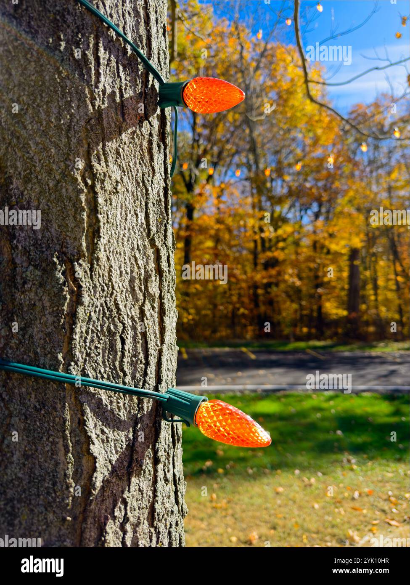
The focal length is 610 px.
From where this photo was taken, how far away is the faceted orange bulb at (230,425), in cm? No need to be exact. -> About 43cm from the camera.
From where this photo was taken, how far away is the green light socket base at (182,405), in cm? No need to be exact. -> About 44cm from the camera.
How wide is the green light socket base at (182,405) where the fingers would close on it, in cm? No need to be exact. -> Around 2cm, I'd say.
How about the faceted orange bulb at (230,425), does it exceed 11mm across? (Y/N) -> Y
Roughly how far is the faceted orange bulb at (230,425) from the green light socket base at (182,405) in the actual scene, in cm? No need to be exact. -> It comes to 4cm.
